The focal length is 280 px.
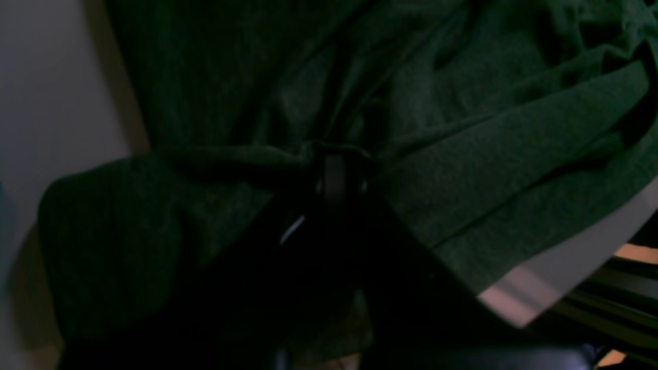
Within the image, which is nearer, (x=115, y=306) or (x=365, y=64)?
(x=115, y=306)

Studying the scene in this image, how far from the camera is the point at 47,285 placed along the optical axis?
0.09 m

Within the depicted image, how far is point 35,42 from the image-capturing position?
0.08 metres

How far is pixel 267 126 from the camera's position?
0.357 feet

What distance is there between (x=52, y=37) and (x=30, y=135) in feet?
0.10

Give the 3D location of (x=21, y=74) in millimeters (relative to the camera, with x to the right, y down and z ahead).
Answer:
(-94, -34, 82)

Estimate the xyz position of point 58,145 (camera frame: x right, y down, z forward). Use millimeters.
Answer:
(-88, -14, 87)

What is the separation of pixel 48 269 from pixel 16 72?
0.06 metres

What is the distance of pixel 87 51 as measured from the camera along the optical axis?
0.09 meters

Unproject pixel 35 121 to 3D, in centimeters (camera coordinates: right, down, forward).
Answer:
(-9.2, -2.1, 8.4)

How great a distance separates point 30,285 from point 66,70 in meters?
0.07

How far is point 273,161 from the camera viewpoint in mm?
102

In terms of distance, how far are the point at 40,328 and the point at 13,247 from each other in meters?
0.03

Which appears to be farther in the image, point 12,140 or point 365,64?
point 365,64

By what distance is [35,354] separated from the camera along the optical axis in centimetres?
9.1

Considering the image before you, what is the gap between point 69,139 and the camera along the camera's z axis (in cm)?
8.9

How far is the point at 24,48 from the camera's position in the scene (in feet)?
0.27

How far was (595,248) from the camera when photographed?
0.14m

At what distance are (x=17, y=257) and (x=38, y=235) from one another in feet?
0.03

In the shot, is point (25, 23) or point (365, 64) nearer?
point (25, 23)

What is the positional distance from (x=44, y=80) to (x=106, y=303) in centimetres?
7.2
